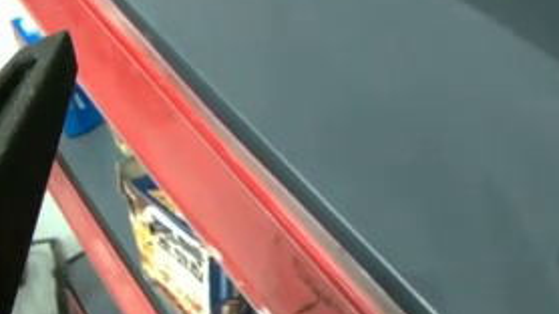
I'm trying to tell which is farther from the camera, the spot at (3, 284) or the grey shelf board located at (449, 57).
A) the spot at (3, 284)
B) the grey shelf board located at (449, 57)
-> B) the grey shelf board located at (449, 57)
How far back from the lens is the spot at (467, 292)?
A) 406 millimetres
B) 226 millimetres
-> B) 226 millimetres
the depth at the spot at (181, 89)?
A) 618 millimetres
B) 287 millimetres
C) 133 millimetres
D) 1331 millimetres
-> B) 287 millimetres
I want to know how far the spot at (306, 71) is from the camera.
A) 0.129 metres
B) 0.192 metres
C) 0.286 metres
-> C) 0.286 metres
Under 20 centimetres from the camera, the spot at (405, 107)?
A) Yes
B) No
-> B) No
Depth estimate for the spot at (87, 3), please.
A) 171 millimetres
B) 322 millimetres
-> B) 322 millimetres
